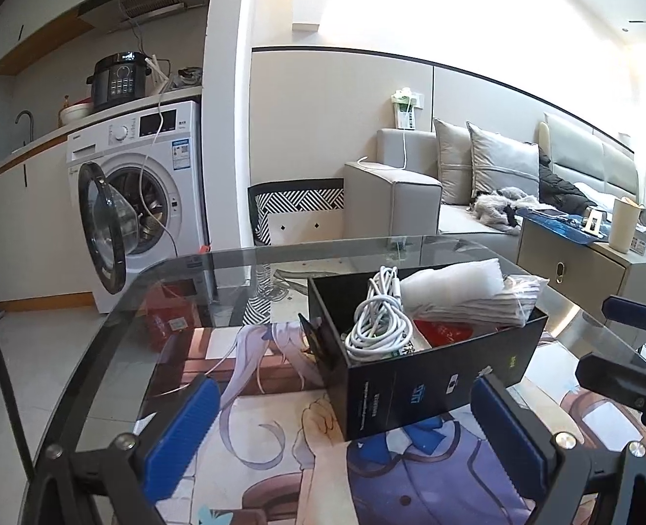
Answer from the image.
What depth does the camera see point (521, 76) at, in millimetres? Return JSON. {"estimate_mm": 1471}
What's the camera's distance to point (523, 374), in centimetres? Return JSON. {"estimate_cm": 21.5}
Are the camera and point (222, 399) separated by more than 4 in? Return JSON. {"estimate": true}
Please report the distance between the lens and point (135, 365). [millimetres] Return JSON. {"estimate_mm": 252}
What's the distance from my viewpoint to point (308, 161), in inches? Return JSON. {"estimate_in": 62.1}
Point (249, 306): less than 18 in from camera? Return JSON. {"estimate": true}
